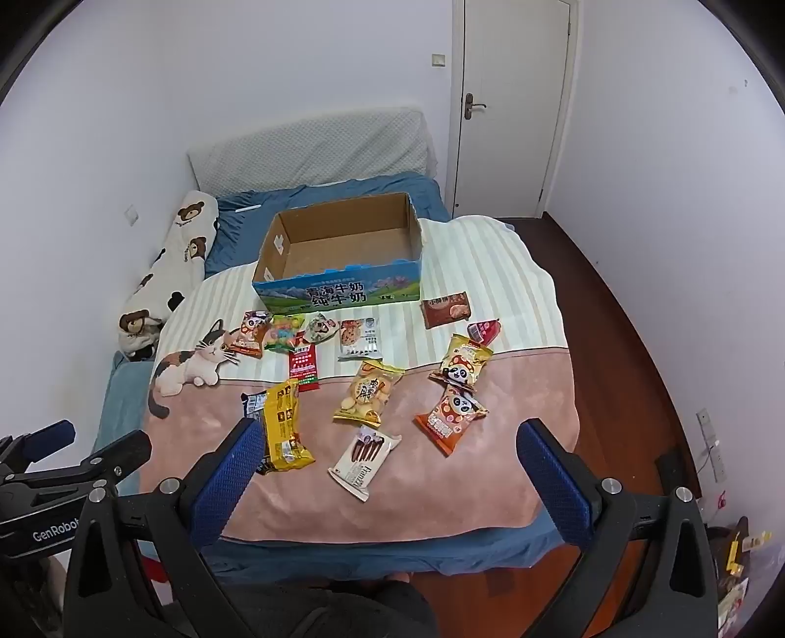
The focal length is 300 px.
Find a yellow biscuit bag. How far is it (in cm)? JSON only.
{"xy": [369, 392], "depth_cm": 52.2}
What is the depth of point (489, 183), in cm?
198.1
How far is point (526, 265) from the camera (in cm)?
64.3
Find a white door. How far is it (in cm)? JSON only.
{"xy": [514, 98], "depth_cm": 142.3}
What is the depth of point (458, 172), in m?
1.899
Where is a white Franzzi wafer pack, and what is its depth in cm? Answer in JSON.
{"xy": [363, 459], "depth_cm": 45.3}
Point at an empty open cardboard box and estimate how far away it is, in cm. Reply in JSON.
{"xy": [339, 294], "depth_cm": 59.5}
